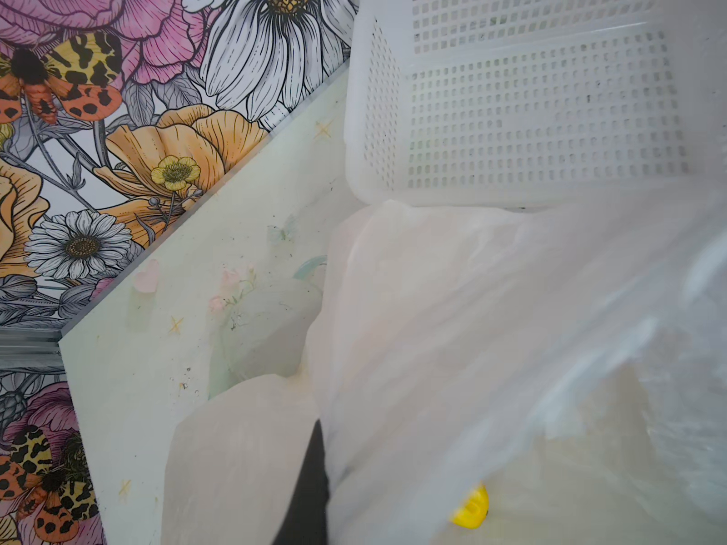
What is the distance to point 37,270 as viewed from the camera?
385 mm

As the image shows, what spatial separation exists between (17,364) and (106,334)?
0.148m

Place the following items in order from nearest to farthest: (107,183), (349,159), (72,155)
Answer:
(349,159), (72,155), (107,183)

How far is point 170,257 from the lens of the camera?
0.437 meters

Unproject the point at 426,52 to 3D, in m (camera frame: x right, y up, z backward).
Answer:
(0.077, 0.259, -0.387)

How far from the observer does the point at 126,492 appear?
372mm

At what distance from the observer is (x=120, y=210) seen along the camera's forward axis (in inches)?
15.85

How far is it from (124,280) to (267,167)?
0.282 m

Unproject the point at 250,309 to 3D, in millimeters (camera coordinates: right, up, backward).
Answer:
(-150, -45, -389)

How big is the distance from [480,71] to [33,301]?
69.2cm

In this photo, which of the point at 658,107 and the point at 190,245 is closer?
the point at 658,107

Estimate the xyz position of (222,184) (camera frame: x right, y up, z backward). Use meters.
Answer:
(-0.225, 0.131, -0.462)

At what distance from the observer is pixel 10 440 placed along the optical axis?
0.372 m

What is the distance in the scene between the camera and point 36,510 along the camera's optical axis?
14.12 inches

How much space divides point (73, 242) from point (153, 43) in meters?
0.282

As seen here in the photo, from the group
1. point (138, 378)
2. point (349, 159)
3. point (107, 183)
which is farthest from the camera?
point (138, 378)

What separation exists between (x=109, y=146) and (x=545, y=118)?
1.656 feet

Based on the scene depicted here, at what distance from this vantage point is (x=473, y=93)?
1.237ft

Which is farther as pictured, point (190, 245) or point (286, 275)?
point (190, 245)

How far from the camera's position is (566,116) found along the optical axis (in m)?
0.351

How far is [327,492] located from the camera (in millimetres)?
62

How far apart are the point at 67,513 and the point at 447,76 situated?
2.421ft
